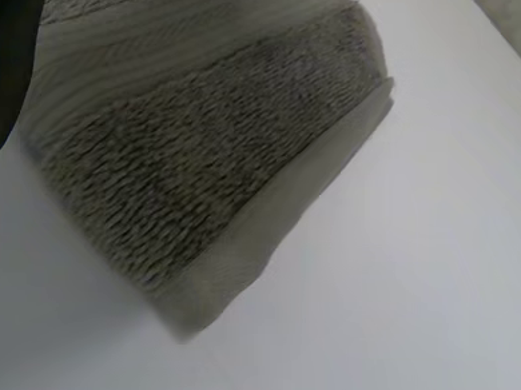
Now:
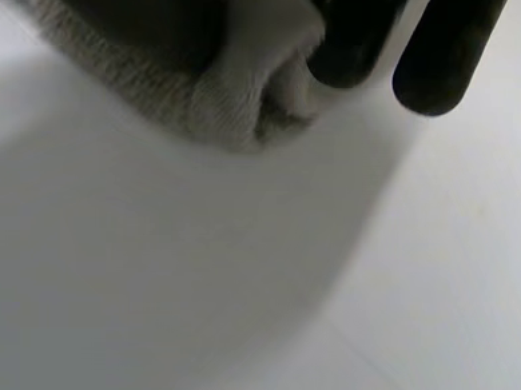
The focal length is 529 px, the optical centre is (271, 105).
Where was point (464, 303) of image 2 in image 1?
[343, 387]
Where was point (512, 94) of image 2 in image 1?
[434, 200]
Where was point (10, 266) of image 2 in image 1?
[43, 342]
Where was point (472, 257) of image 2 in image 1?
[359, 349]
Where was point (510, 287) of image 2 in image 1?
[382, 376]
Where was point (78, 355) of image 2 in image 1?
out of view
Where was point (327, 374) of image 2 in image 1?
out of view
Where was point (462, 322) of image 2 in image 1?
out of view
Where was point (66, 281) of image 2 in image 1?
[77, 354]
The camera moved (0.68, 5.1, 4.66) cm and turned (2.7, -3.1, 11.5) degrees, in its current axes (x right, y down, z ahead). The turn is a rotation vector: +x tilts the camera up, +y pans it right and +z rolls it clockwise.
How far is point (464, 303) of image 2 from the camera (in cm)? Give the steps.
Same point in image 1: (343, 387)
Lens distortion: small
With the camera's turn undone = (343, 387) rotated by (-2.7, 3.1, -11.5) degrees = (434, 399)
Disparity in y = 399 - 303 = 96 px
Pixels from centre = 399 - 105 = 294 px
Depth = (focal length * move down - pixels from centre * move ahead) / disparity = (529 * 5.1 - 294 * 4.66) / 96 = (2697.9 - 1370.04) / 96 = 1327.86 / 96 = 13.8 cm
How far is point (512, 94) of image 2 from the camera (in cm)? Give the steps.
Same point in image 1: (434, 200)
Lens distortion: small
With the camera's turn undone = (434, 200) rotated by (-2.7, 3.1, -11.5) degrees = (486, 189)
Disparity in y = 189 - 94 = 95 px
Pixels from centre = 189 - 105 = 84 px
Depth = (focal length * move down - pixels from centre * move ahead) / disparity = (529 * 5.1 - 84 * 4.66) / 95 = (2697.9 - 391.44) / 95 = 2306.46 / 95 = 24.3 cm
